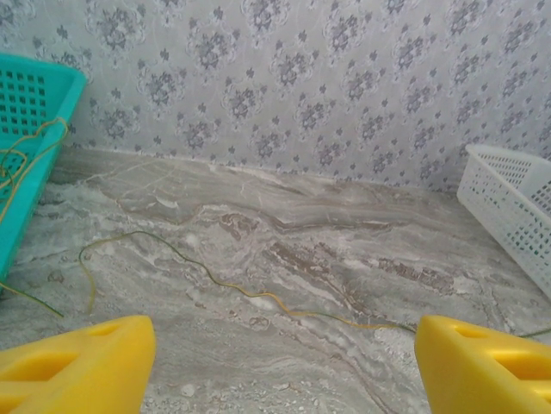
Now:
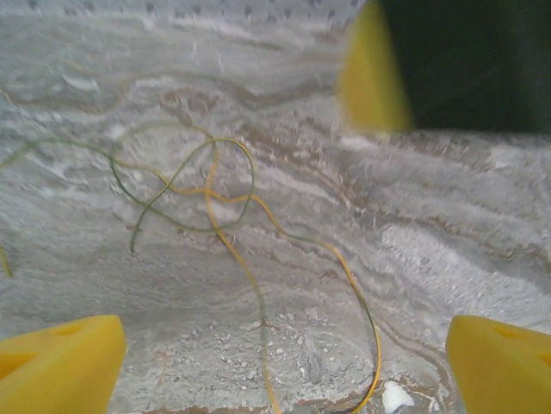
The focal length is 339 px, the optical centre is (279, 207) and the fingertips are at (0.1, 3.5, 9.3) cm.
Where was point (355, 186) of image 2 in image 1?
[355, 295]
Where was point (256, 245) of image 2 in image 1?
[284, 328]
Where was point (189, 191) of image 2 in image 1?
[238, 285]
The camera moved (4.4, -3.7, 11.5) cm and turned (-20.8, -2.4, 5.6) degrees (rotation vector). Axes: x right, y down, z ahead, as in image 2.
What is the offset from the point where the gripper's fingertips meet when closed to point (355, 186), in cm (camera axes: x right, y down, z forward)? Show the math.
Same point in image 1: (355, 295)
Lens distortion: small
Without the rotation = (355, 295) rotated by (20.8, 2.4, -5.6) degrees = (370, 162)
Shift in y = 162 - 186 = -24 px
Pixels from centre = 162 - 207 = -45 px
Depth = (focal length * move down - pixels from centre * move ahead) / shift = (339 * (-3.7) - (-45) * 11.5) / (-24) = (-1254.3 - (-517.5)) / (-24) = -736.8 / (-24) = 30.7 cm
Right of the camera = (x - centre x) * depth / focal length = (355 - 279) * 30.7 / 339 = 6.9 cm
Down from the camera = (y - centre y) * depth / focal length = (186 - 207) * 30.7 / 339 = -1.9 cm
From the fingertips = (right, down, depth) - fingertips = (6.9, -1.9, 30.7) - (0.1, 3.5, 9.3) = (6.8, -5.4, 21.4) cm
Is that point where the fingertips would close? no
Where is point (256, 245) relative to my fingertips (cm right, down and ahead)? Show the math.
Same point in image 1: (284, 328)
Lens distortion: small
Without the rotation = (284, 328) rotated by (20.8, 2.4, -5.6) degrees = (303, 199)
Shift in x = 303 - 256 = 47 px
Pixels from centre = 303 - 279 = 24 px
Depth = (focal length * move right - pixels from centre * move ahead) / shift = (339 * 4.4 - 24 * 11.5) / 47 = (1491.6 - 276) / 47 = 1215.6 / 47 = 25.9 cm
Right of the camera = (x - centre x) * depth / focal length = (256 - 279) * 25.9 / 339 = -1.8 cm
Down from the camera = (y - centre y) * depth / focal length = (245 - 207) * 25.9 / 339 = 2.9 cm
From the fingertips = (right, down, depth) - fingertips = (-1.8, 2.9, 25.9) - (0.1, 3.5, 9.3) = (-1.9, -0.6, 16.6) cm
Is that point where the fingertips would close? no
